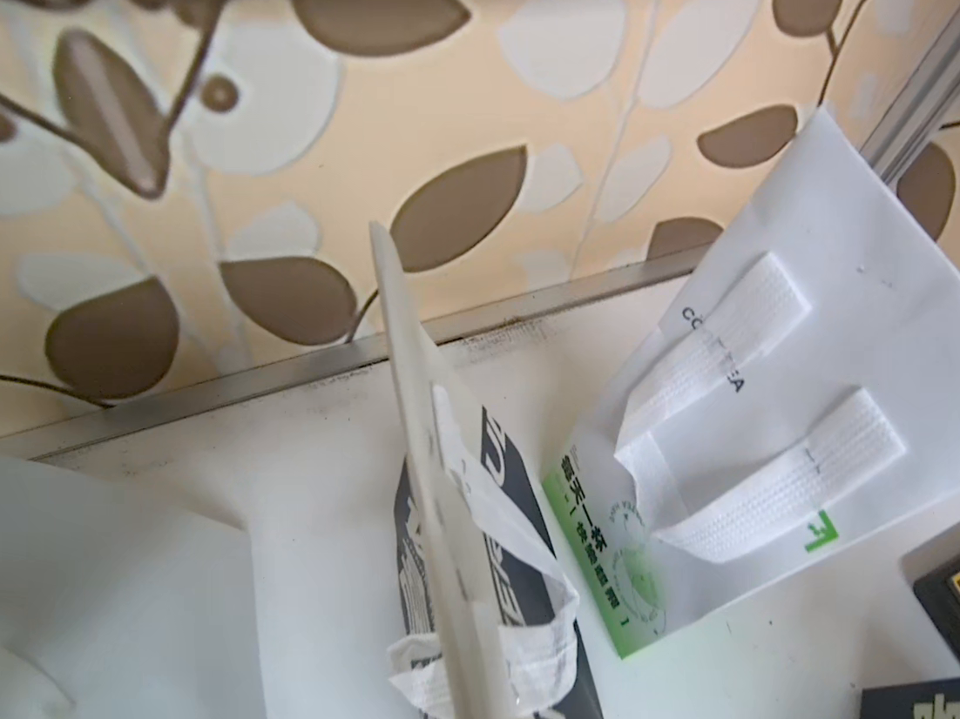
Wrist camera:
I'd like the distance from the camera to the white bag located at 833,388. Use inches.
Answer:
8.5 inches
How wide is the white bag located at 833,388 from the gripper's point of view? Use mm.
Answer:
121 millimeters
